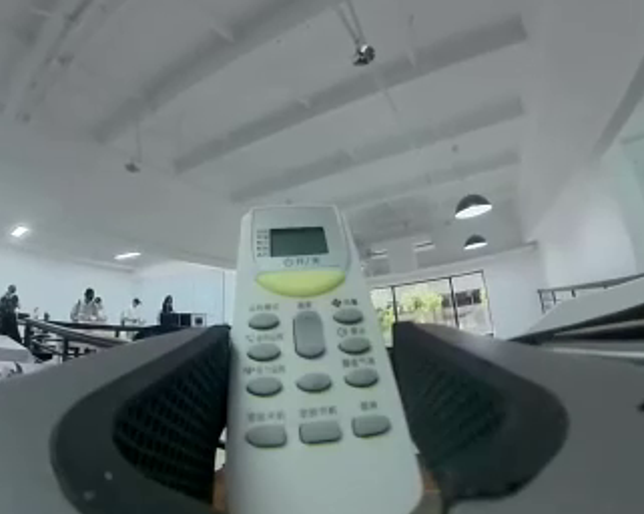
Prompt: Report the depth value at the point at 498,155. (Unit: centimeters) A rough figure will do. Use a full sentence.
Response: From the viewpoint of this photo, the point at 498,155 is 499cm away.

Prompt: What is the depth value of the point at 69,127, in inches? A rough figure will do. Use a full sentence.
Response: The distance between the lens and the point at 69,127 is 123in.

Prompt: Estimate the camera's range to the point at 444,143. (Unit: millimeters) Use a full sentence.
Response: Seen from the camera, the point at 444,143 lies at a depth of 4502mm.

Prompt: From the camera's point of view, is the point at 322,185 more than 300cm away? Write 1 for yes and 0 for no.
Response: 1

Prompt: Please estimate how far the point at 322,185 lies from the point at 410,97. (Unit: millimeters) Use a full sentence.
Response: A straight line from the point at 322,185 to the point at 410,97 would be 2479mm long.

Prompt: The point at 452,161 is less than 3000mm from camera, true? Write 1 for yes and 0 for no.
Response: 0

